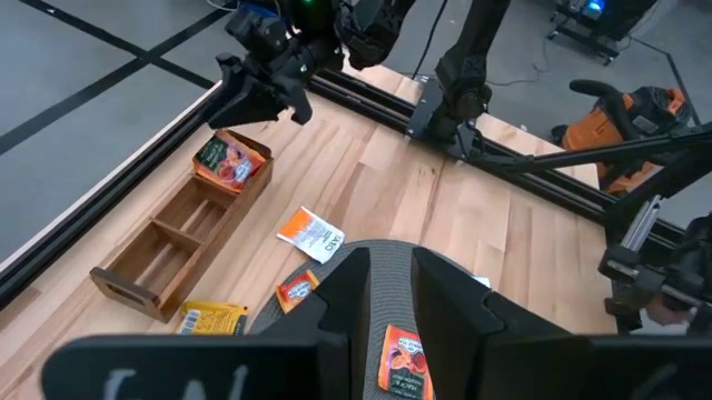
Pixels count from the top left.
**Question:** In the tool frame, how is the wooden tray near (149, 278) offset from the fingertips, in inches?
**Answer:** Move the gripper 9.9 inches to the left, 6.5 inches down and 10.1 inches forward.

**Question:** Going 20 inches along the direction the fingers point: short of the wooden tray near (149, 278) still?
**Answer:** no

